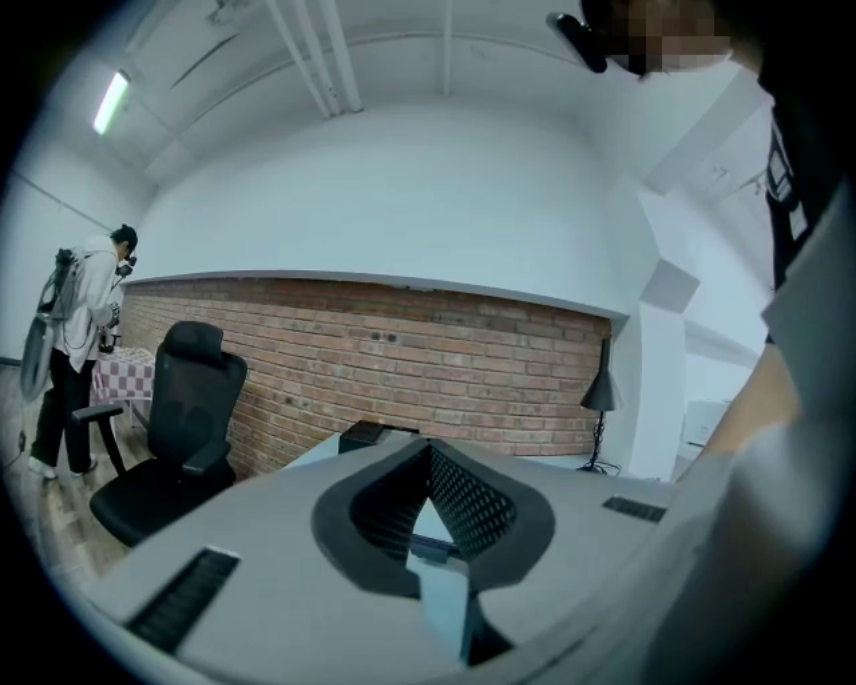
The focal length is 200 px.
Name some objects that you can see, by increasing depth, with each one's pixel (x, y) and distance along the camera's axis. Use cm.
black desk lamp: [602, 396]; 49.5 cm
black box: [363, 434]; 62.7 cm

